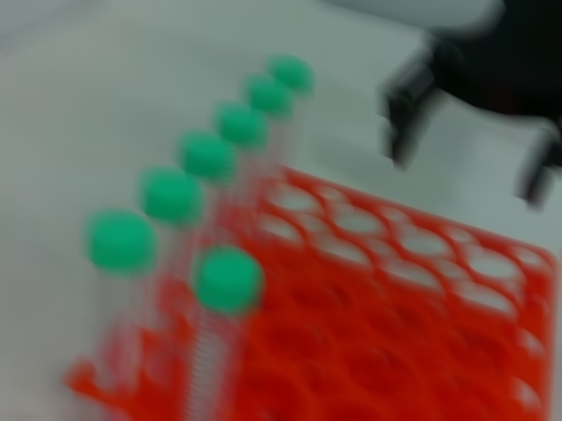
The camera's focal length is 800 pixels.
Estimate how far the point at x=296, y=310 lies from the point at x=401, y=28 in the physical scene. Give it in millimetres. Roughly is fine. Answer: 613
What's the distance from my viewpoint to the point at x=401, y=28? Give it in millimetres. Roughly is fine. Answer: 883
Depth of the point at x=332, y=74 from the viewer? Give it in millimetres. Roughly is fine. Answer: 725
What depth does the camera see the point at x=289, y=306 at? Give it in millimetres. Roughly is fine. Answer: 334
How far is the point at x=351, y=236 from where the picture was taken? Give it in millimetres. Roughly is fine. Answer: 398
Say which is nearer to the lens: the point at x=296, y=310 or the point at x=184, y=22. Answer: point at x=296, y=310
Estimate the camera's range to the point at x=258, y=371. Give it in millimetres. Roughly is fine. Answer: 294
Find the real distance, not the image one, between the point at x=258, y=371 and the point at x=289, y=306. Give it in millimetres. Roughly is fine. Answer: 47
